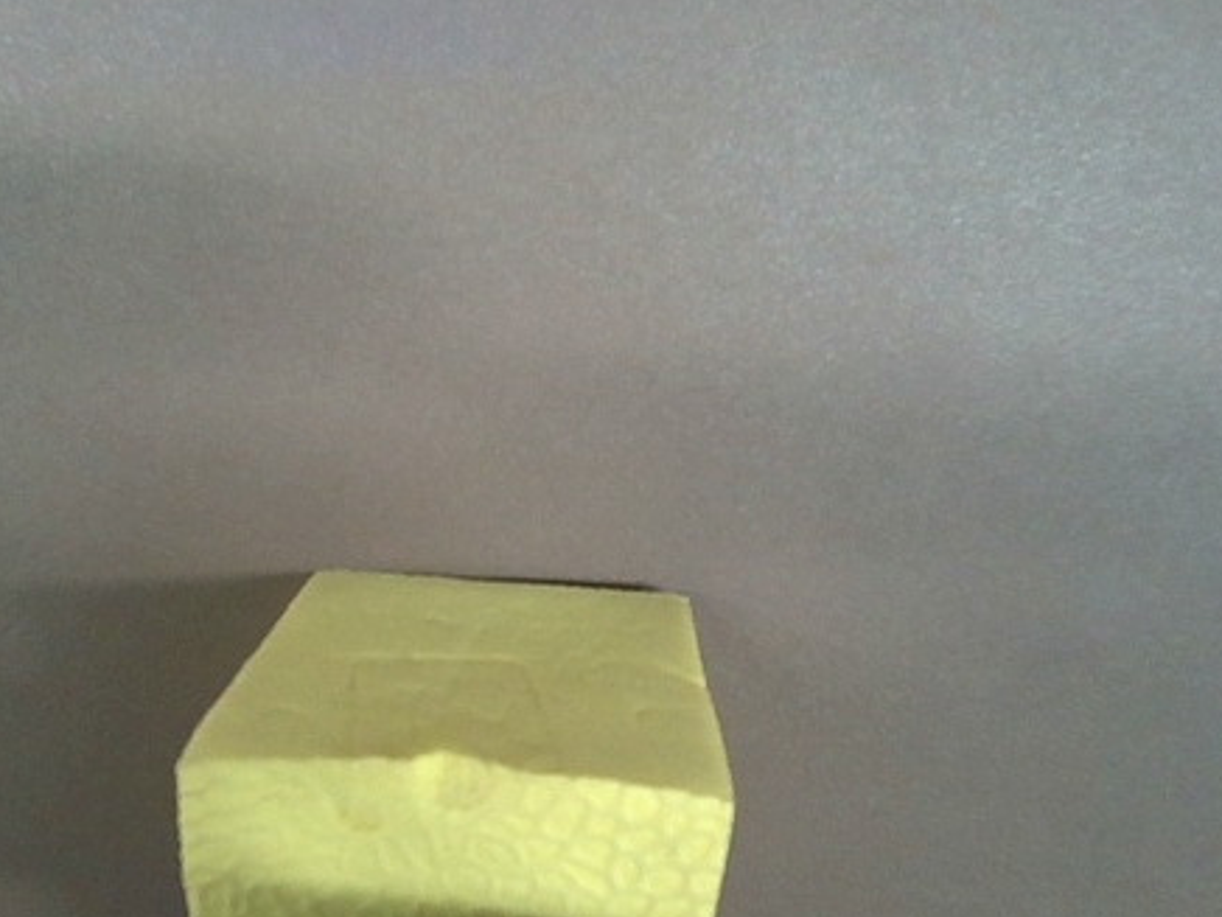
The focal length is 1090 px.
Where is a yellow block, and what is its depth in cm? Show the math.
Location: (458, 783)
Edge pixels: (186, 887), (718, 887)
Apparent span = 718 - 186 = 532 px
True span: about 5.9 cm
Depth = focal length * true span / apparent span = 1090 * 5.9 / 532 = 12.1 cm
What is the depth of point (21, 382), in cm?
15.9
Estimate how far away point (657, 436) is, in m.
0.168
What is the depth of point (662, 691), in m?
0.137
